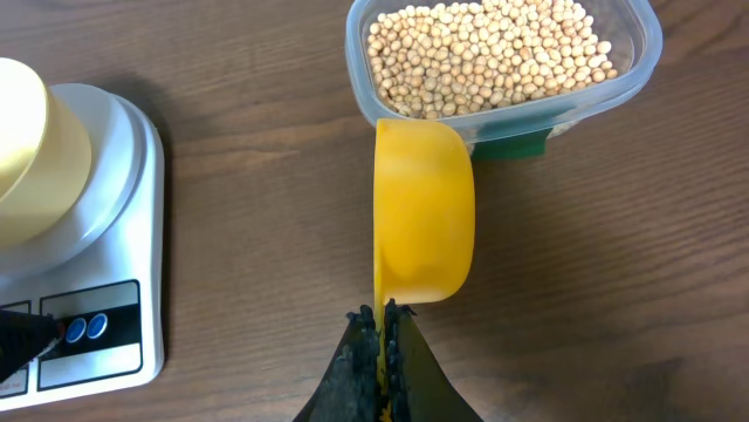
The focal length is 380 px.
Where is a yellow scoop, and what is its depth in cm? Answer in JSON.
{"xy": [425, 203], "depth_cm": 10.7}
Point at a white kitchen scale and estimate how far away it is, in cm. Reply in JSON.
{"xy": [82, 273], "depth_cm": 24.2}
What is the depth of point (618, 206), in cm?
23.6
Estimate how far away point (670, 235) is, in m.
0.226
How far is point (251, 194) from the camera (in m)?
0.272
